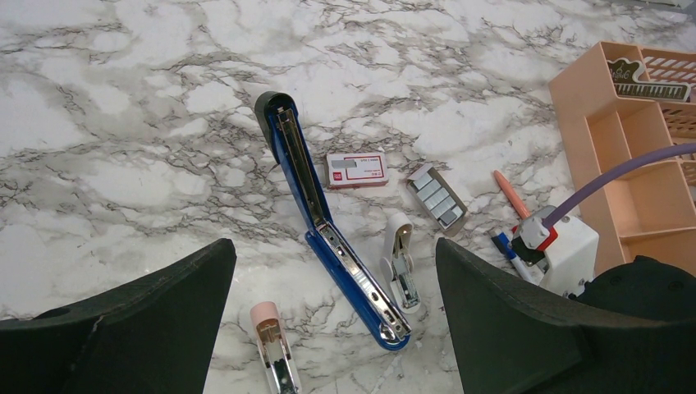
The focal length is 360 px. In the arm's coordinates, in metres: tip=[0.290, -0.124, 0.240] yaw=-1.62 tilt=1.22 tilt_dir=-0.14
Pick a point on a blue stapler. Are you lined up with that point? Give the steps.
Blue stapler: at (382, 318)
Going straight down, the gripper lands at: (289, 292)
Offset right in the image ≈ 0.089 m
Offset up in the image ≈ -0.026 m
Image right, in the arm's axes = (cos(yaw), sin(yaw)) = (cos(-1.62), sin(-1.62)) = (-0.049, -0.999)
Image up, in the arm's axes = (-sin(yaw), cos(yaw)) = (0.999, -0.049)
Move = offset right × image right + offset up × image up = 0.089 × (-0.049, -0.999) + (-0.026) × (0.999, -0.049) = (-0.030, -0.088) m
Goal = tip + move = (0.290, -0.124) + (-0.030, -0.088) = (0.260, -0.212) m
Distance to move = √((-0.030)² + (-0.088)²) = 0.093 m
Lined up (within 0.02 m)? 0.093 ≥ 0.02, so no
